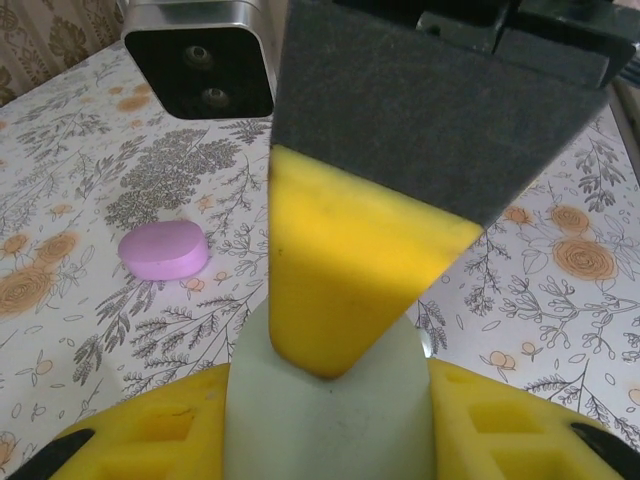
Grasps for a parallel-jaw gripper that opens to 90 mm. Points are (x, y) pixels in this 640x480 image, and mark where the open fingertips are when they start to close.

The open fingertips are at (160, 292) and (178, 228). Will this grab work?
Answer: Yes

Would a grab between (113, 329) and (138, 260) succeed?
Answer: No

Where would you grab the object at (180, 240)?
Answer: [[111, 265], [228, 250]]

